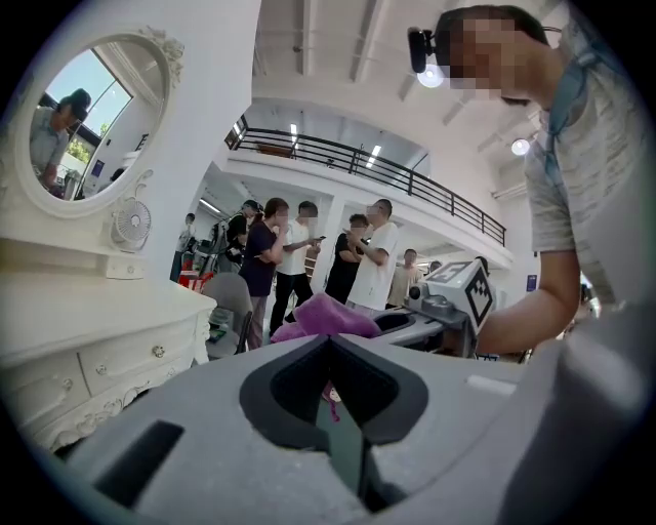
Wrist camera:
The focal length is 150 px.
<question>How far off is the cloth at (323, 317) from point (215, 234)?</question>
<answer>190.4 centimeters</answer>
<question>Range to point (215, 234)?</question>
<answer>151.4 centimeters</answer>
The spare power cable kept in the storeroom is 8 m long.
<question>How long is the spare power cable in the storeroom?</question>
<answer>8 m</answer>
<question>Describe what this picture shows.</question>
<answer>A wide-angle view over a gripper's dark jaws shows a bright white room with a group of people standing in the background, a person leaning in on the right and ornate white furniture on the left.</answer>
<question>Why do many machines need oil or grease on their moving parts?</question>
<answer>Lubrication reduces friction and wear between the parts as they move.</answer>
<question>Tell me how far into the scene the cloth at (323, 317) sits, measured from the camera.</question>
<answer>12.5 centimeters</answer>
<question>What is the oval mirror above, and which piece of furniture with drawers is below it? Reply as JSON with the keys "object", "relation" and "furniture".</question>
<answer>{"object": "oval mirror", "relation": "above", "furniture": "white dressing table"}</answer>
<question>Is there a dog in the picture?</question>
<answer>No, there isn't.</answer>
